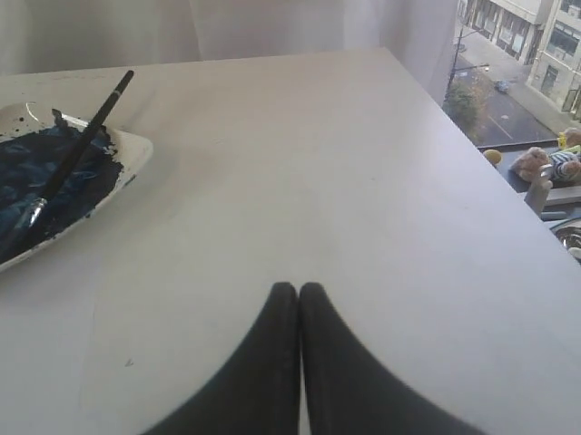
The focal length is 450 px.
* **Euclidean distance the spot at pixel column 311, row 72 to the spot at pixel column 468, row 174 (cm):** 30.7
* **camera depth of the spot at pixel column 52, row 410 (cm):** 25.8
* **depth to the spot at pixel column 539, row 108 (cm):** 203.4
